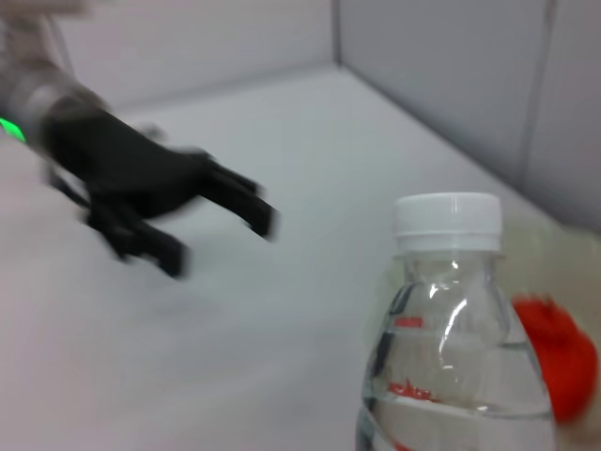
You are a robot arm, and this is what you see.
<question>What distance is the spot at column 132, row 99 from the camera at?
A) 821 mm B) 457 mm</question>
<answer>A</answer>
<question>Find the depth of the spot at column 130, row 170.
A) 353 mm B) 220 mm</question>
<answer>A</answer>
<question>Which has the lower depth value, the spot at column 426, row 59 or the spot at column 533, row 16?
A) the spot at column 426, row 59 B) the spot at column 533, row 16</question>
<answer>B</answer>
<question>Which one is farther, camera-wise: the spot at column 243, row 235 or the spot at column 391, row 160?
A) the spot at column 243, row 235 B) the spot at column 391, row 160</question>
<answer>B</answer>
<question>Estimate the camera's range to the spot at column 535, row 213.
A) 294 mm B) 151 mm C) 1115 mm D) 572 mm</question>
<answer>D</answer>
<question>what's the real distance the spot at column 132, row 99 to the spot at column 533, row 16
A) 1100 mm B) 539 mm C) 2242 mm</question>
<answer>B</answer>
